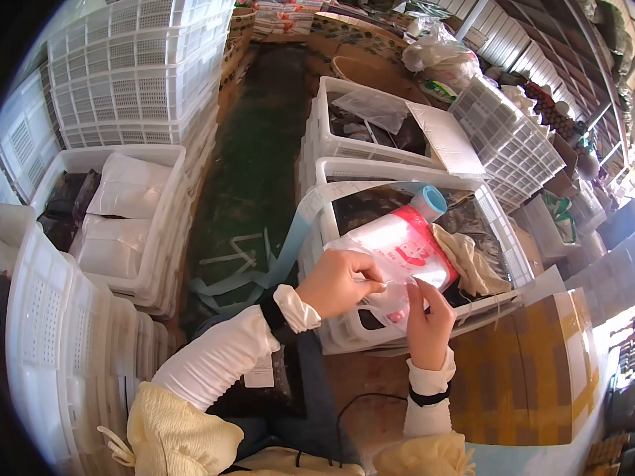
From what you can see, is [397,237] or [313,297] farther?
[397,237]

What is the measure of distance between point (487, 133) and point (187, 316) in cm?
134.0

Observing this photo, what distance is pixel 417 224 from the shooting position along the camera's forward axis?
50.5cm

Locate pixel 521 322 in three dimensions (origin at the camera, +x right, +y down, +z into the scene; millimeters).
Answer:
(412, 175, 349)

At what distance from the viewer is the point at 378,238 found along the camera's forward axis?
1.370 feet

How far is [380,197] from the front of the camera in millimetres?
559

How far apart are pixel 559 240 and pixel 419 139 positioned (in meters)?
1.336

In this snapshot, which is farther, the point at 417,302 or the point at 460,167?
the point at 460,167

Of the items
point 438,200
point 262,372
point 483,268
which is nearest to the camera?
point 262,372

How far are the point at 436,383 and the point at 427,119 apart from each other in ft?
2.557

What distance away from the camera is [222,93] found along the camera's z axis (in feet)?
3.205

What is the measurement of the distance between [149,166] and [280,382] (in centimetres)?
61.6

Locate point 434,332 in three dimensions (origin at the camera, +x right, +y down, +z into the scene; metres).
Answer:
(0.139, 0.115, 0.255)

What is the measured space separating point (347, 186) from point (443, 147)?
1.409 feet

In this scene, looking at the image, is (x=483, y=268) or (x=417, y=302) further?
(x=483, y=268)

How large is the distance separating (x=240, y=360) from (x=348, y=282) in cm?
15.2

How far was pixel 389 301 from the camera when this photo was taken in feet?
1.113

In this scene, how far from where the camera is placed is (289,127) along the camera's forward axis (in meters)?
1.522

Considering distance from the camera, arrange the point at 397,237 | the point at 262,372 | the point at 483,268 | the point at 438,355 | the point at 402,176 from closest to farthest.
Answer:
the point at 438,355, the point at 262,372, the point at 397,237, the point at 483,268, the point at 402,176

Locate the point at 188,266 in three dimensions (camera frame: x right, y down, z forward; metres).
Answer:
(-0.515, 0.107, 0.867)

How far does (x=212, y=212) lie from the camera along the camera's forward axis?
1005mm

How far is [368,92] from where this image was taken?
78.0 centimetres

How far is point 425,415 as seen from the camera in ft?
0.861
